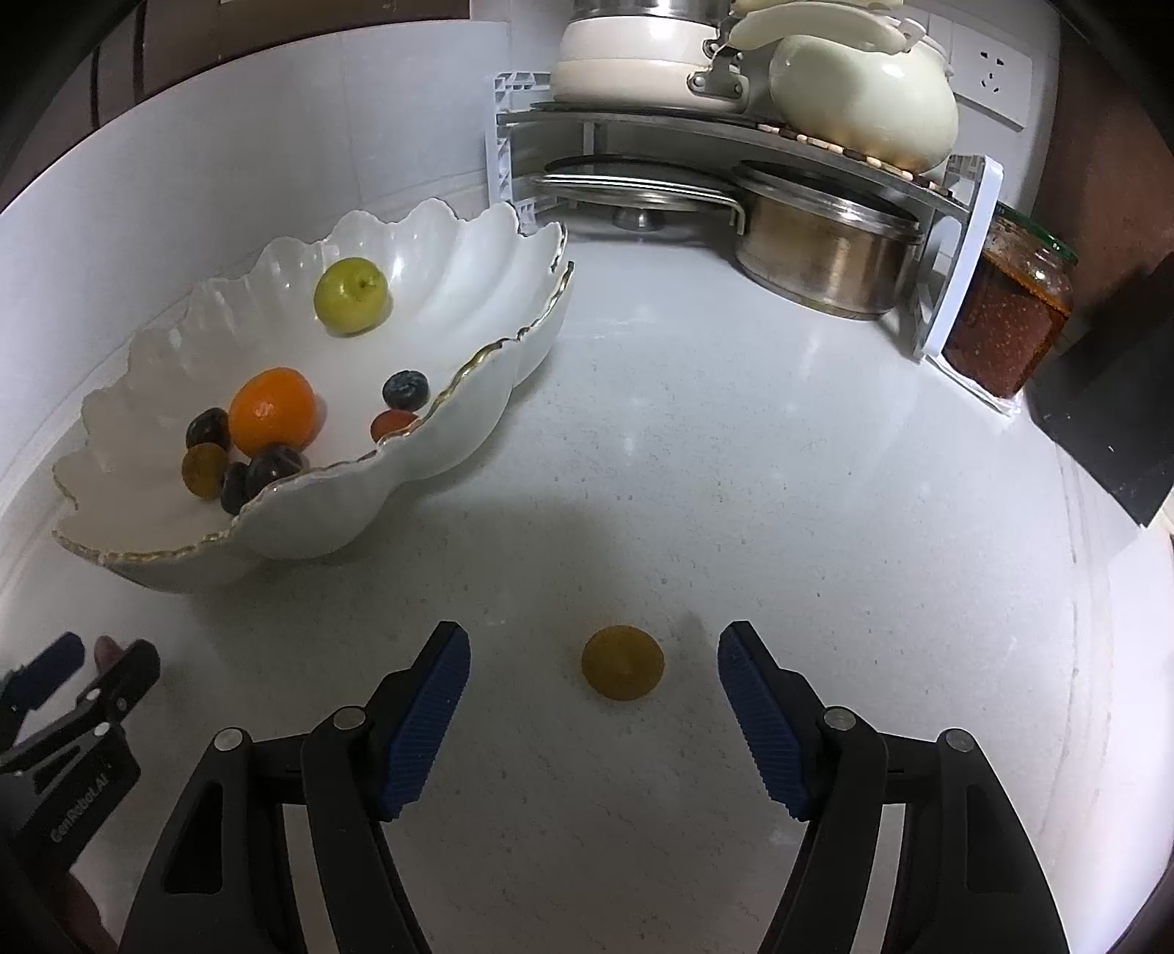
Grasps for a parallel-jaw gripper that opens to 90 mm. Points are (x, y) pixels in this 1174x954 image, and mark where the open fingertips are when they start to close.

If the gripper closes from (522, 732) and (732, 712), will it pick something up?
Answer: No

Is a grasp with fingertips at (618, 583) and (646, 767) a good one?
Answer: Yes

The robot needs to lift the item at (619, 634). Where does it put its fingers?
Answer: [[620, 738], [622, 609]]

